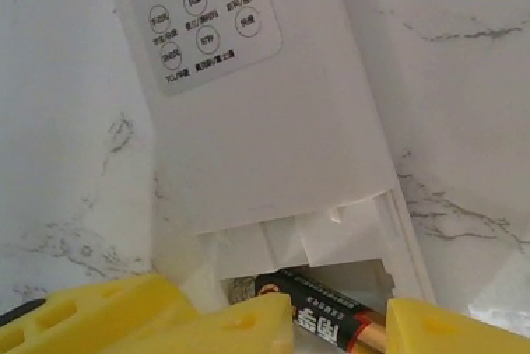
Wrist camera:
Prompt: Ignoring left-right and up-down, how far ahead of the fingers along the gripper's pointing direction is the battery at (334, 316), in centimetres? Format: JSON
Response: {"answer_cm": 1.5}

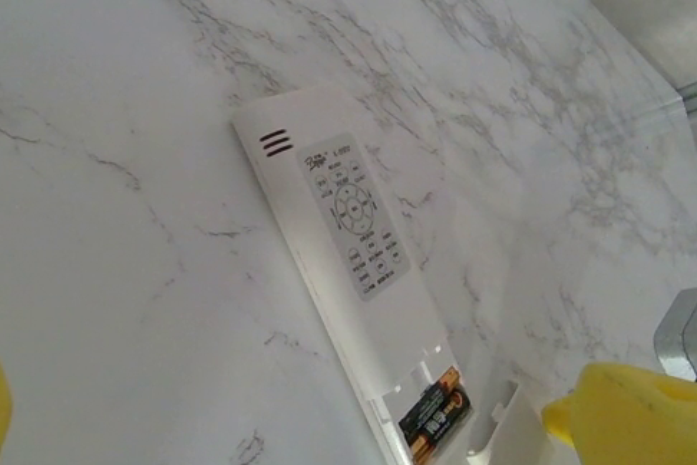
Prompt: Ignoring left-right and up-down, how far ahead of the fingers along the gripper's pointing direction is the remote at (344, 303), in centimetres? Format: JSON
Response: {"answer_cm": 9.1}

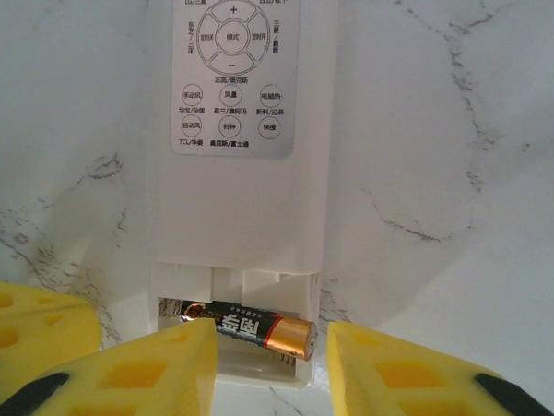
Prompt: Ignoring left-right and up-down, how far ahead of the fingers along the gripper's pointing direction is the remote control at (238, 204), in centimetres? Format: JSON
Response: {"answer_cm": 2.3}

